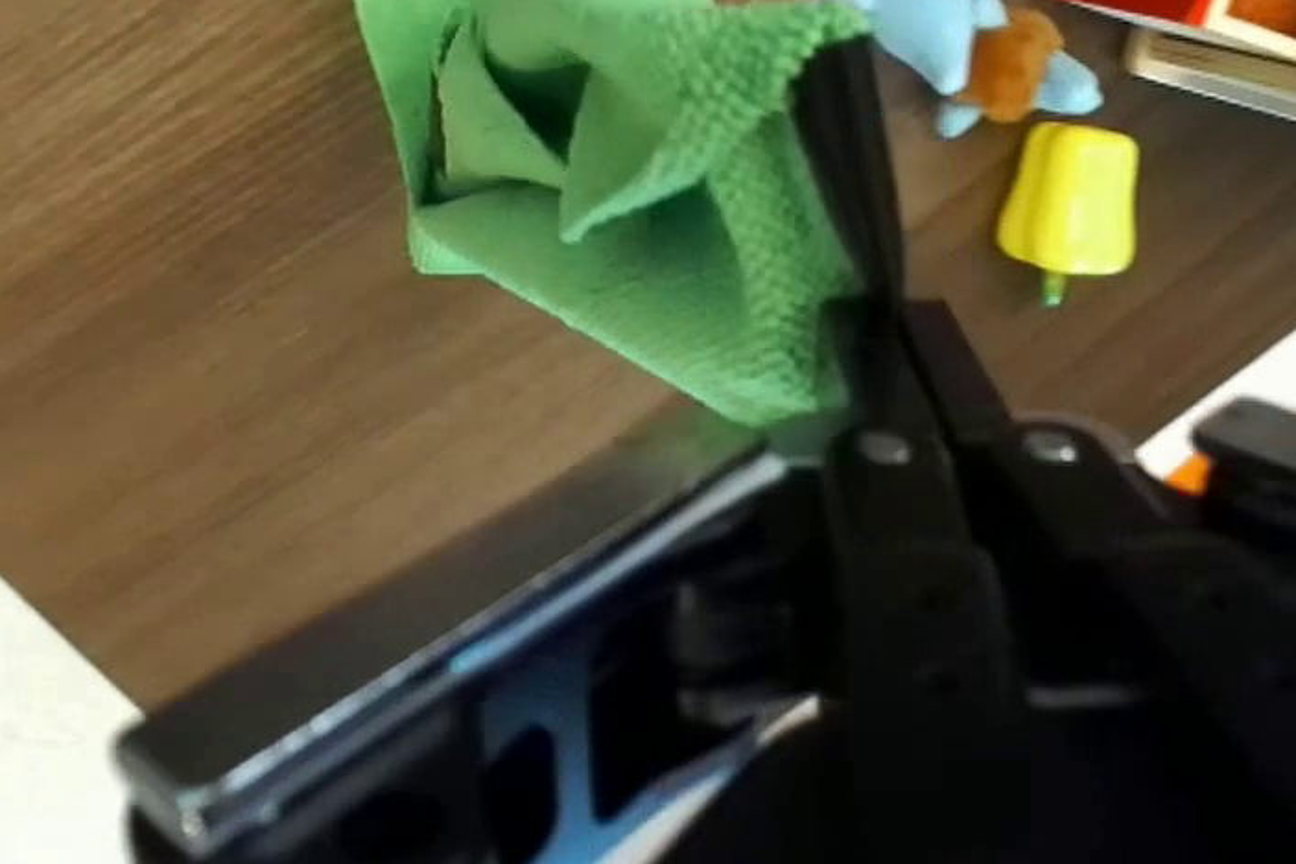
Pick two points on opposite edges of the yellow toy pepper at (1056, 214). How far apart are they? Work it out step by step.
True size ≈ 4.8 cm
Edge pixels: (1002, 212), (1133, 217)
Apparent size = √((1133 - 1002)² + (217 - 212)²) = 131 px
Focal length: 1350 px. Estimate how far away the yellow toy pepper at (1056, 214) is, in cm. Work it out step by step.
Distance from the camera = focal length × true size / apparent size = 1350 × 4.8 / 131 = 49.5 cm
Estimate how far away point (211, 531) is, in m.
0.48
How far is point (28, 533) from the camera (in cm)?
45.9
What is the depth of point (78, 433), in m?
0.45
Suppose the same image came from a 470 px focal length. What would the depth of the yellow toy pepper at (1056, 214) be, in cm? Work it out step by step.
Distance from the camera = focal length × true size / apparent size = 470 × 4.8 / 131 = 17.2 cm
